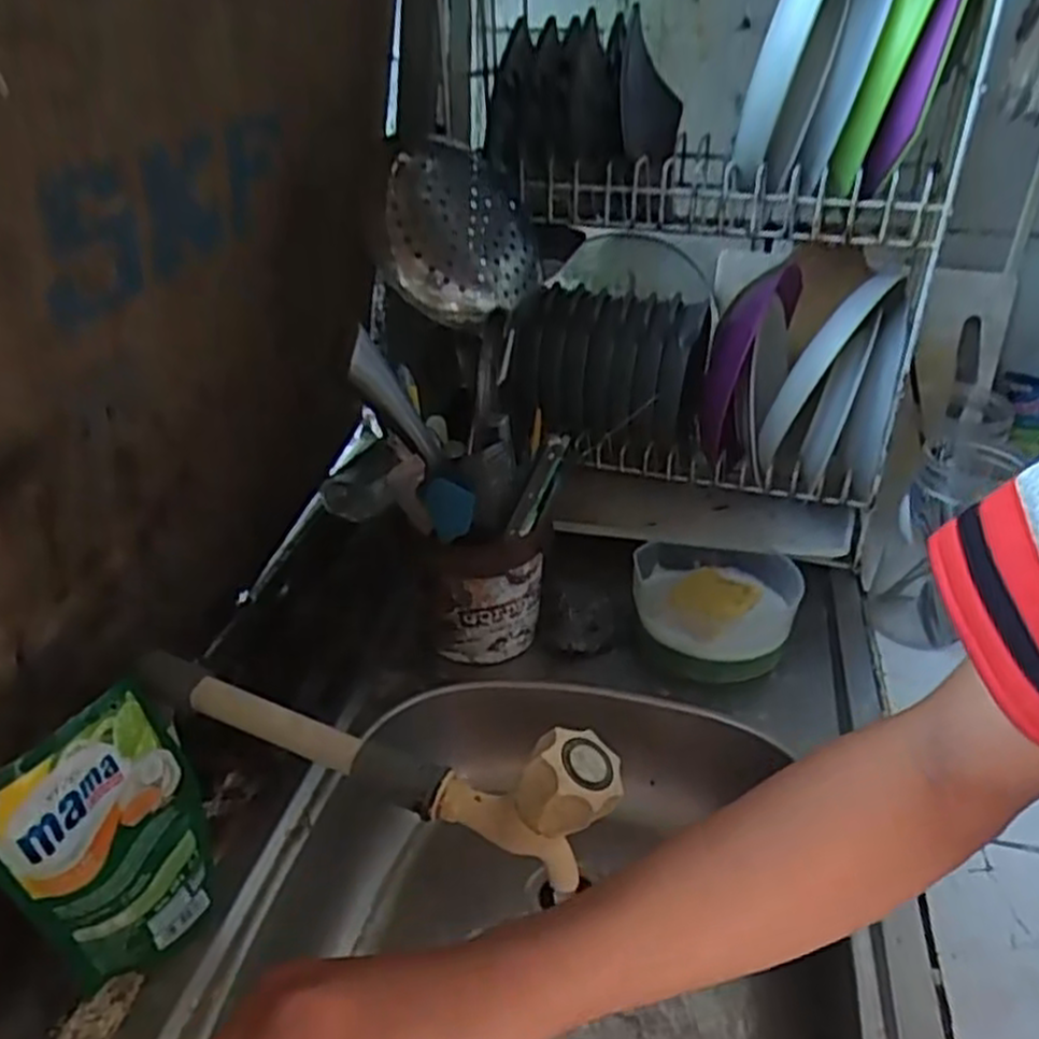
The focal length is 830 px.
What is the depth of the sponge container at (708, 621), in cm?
76.4
